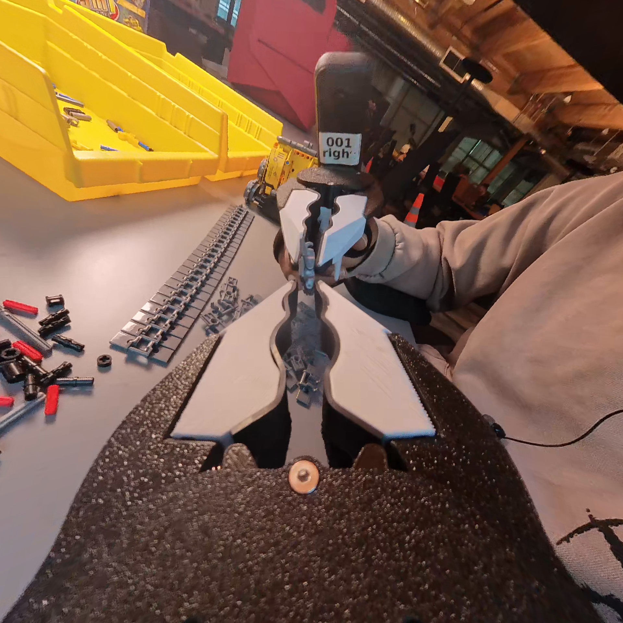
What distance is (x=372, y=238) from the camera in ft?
0.955

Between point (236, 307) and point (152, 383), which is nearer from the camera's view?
point (152, 383)

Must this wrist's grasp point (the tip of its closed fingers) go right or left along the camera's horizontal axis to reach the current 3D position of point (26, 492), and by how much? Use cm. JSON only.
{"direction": "left", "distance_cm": 12.6}

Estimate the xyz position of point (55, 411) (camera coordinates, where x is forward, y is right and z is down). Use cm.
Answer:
(13.8, -13.5, 5.3)

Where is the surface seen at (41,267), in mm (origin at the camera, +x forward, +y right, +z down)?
(191, -197, -32)

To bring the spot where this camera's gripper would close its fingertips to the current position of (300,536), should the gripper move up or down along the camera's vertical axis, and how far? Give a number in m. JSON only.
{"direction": "down", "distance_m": 0.053}

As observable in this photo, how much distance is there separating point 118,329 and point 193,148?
1.016 feet

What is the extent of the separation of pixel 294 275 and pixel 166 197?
225 millimetres

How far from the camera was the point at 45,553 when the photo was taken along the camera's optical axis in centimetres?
10.7

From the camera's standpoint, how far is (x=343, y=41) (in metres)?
0.771

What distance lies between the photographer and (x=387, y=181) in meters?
1.324

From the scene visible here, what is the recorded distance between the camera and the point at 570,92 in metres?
4.459

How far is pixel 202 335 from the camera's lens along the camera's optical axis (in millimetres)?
216

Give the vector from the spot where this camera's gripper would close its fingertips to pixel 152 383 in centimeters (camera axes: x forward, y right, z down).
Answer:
(1.9, -10.5, 6.1)

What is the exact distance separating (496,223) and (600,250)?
0.128 m

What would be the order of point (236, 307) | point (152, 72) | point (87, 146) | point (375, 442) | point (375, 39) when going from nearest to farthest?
point (375, 442) < point (236, 307) < point (87, 146) < point (152, 72) < point (375, 39)

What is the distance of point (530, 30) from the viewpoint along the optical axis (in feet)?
12.262

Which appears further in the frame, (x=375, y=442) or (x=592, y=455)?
(x=592, y=455)

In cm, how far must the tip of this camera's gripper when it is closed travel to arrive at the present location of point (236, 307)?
12.8

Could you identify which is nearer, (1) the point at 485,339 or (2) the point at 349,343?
(2) the point at 349,343

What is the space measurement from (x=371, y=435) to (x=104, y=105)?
1.822 ft

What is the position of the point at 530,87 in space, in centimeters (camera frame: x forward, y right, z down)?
(464.5, 388.9, -398.7)

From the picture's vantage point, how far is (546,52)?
3961 mm

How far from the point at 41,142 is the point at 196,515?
0.314 metres

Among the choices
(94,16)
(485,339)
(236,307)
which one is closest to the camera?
(236,307)

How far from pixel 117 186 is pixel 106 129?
0.180 metres

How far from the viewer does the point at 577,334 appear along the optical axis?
0.720 ft
